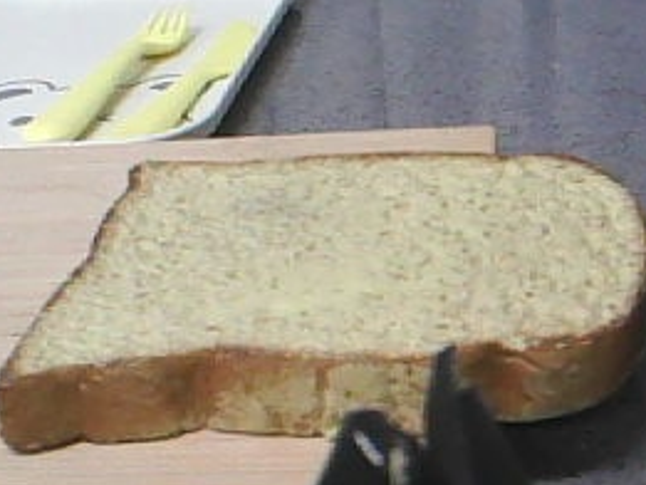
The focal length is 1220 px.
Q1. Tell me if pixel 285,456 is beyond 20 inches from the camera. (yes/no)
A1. no

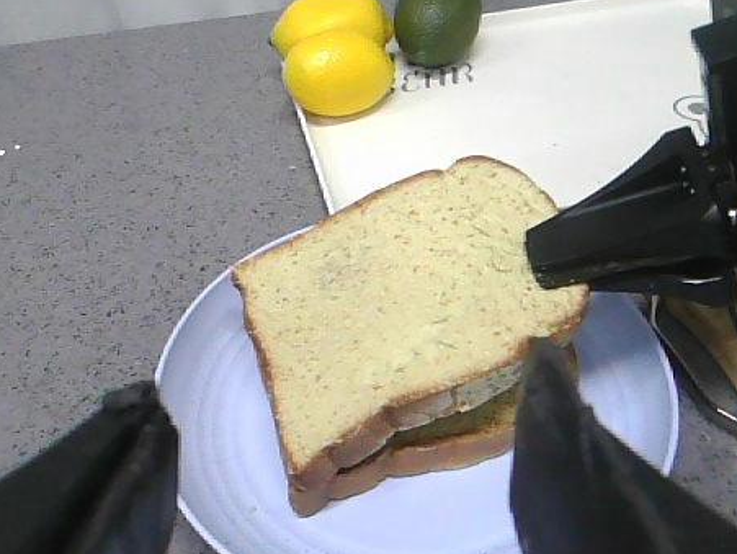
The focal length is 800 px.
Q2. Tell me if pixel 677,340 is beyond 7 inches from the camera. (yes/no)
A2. yes

